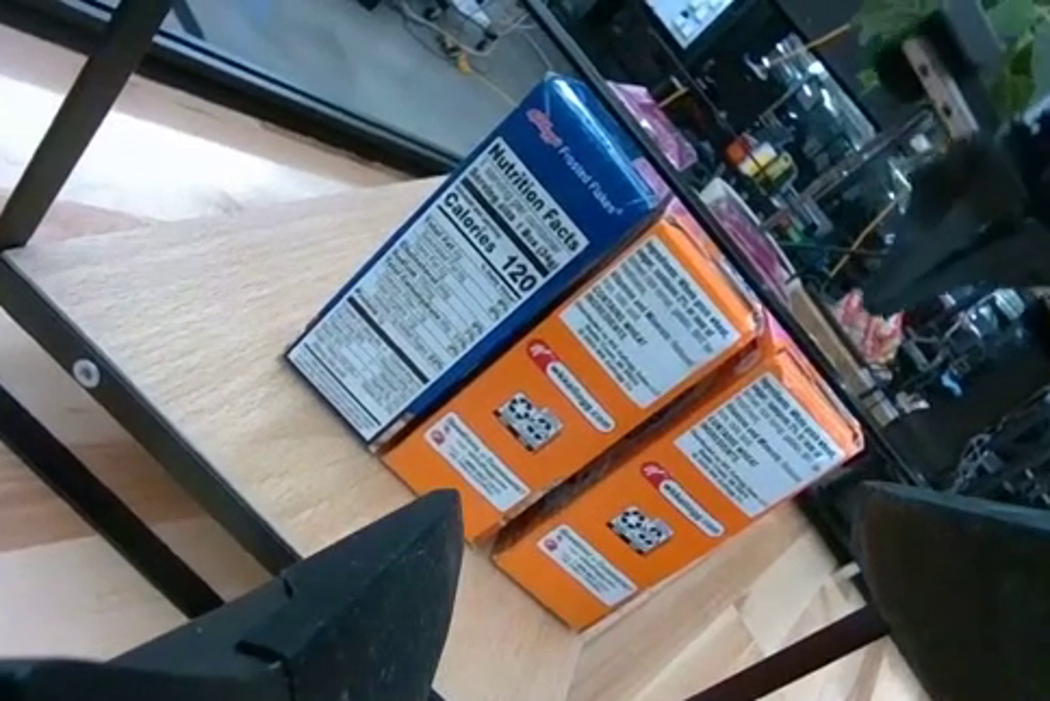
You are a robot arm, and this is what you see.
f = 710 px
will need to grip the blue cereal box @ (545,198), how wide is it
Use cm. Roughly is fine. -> 4
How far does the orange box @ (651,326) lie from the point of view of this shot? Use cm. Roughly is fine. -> 19
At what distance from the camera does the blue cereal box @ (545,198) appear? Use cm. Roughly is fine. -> 18
